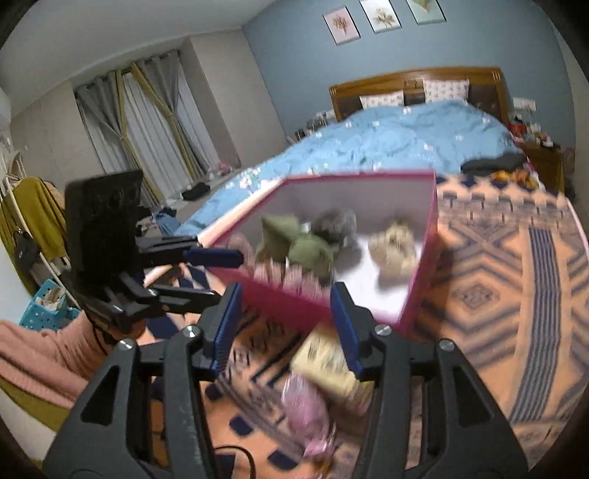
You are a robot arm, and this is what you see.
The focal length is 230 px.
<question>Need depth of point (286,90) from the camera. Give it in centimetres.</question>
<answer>240.8 centimetres.</answer>
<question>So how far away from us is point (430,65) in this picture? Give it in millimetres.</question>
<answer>1240 millimetres.</answer>
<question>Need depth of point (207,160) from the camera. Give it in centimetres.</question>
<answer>255.6 centimetres.</answer>
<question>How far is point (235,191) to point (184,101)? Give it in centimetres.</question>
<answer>190.8 centimetres.</answer>
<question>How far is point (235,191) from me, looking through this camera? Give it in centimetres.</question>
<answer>120.2 centimetres.</answer>
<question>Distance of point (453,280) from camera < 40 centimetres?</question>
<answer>Yes.</answer>
